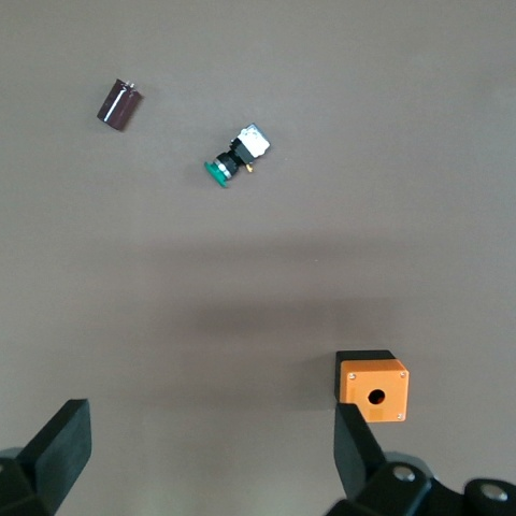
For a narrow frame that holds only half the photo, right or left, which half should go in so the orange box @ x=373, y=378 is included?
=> Right.
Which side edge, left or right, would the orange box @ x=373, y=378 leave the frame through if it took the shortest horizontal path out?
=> Right.
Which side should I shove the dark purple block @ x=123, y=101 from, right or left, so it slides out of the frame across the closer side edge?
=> Right.
